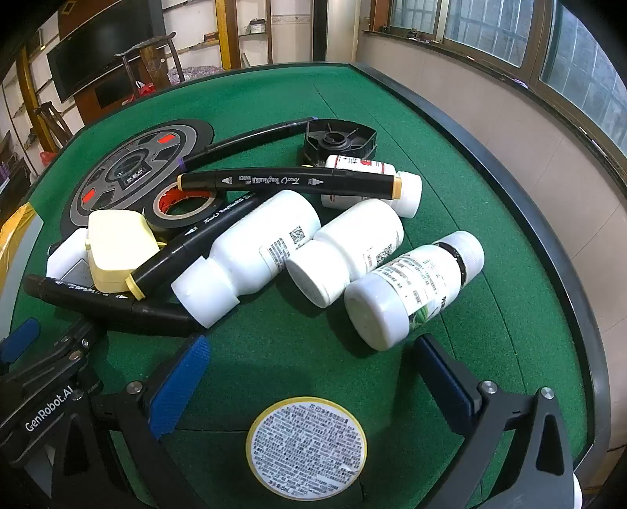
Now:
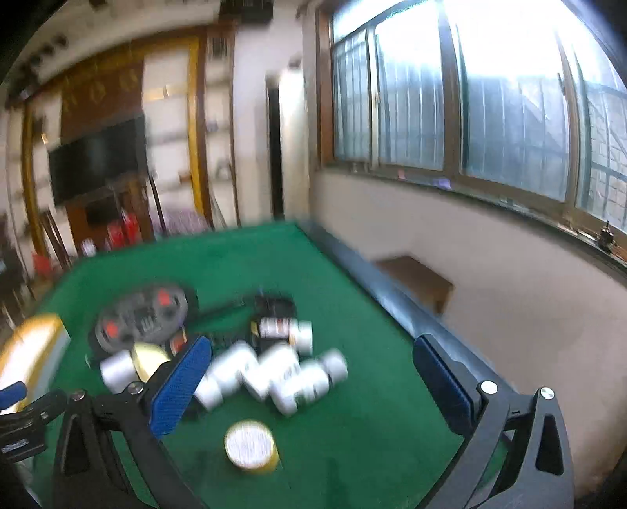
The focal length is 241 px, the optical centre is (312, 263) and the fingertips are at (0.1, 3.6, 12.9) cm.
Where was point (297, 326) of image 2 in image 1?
[392, 172]
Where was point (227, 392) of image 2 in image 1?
[249, 288]
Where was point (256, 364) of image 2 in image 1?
[318, 229]
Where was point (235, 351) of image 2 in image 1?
[276, 208]
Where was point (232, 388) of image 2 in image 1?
[260, 280]
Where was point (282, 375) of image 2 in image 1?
[375, 258]
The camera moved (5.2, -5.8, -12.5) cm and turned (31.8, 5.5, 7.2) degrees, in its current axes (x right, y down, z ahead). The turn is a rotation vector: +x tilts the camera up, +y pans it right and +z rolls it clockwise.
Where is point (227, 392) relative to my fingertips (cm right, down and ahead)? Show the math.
In image 1: (249, 288)
Lens distortion: too large to triangulate
Estimated depth ~ 21.7 cm
Right of the camera ~ -9.0 cm
Down from the camera ~ 13.7 cm
From the fingertips = (right, down, depth) - fingertips = (-9.0, 13.7, 21.7) - (0.1, 3.6, 12.9) = (-9.1, 10.1, 8.8) cm
Would the fingertips close on that exact spot? no
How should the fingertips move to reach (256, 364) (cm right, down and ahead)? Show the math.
In image 1: (318, 229)
Lens distortion: too large to triangulate
Estimated depth ~ 23.5 cm
Right of the camera ~ -6.0 cm
Down from the camera ~ 10.7 cm
From the fingertips = (right, down, depth) - fingertips = (-6.0, 10.7, 23.5) - (0.1, 3.6, 12.9) = (-6.1, 7.1, 10.6) cm
Would the fingertips close on that exact spot? no
